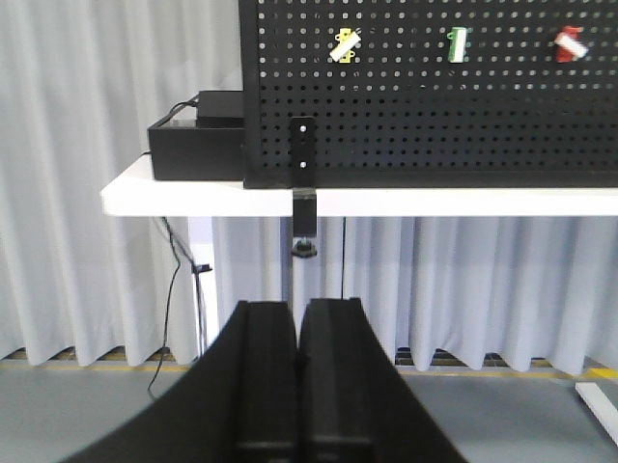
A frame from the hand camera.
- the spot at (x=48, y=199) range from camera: 1351 mm
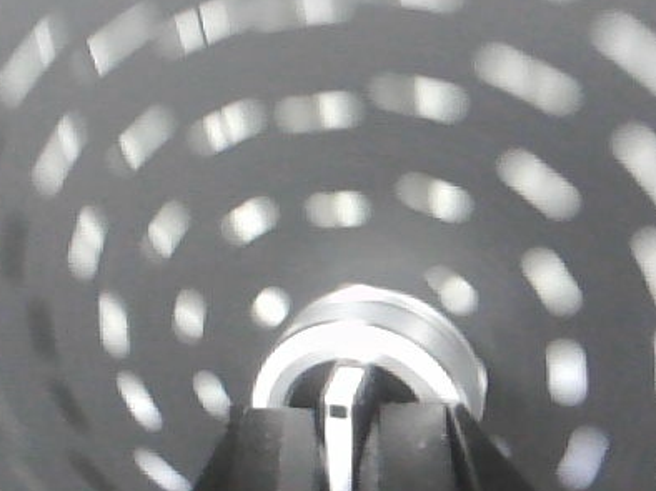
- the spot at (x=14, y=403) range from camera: 159 mm
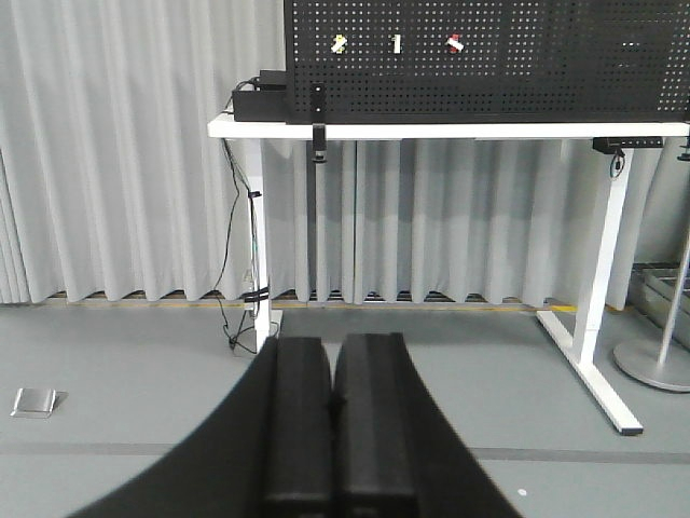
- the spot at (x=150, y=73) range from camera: 1889 mm
